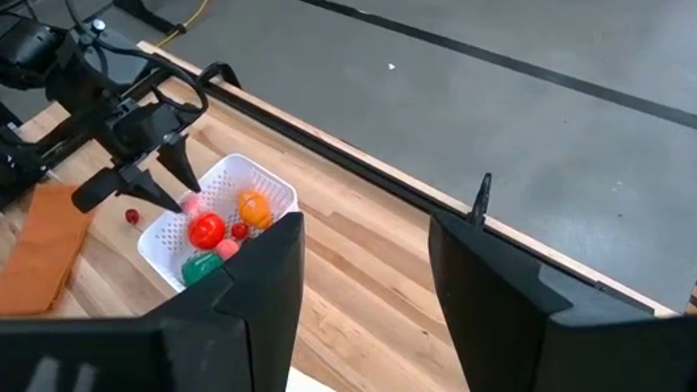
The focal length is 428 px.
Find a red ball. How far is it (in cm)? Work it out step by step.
Position in the image: (205, 231)
Edge pixels: (187, 230), (226, 230)
Size in pixels = 226 - 187 = 39 px
True size ~ 5.6 cm
Depth = focal length * true size / size in pixels = 428 * 5.6 / 39 = 61.5 cm
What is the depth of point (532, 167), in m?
1.679
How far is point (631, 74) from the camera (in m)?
1.902
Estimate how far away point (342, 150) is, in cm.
71.8
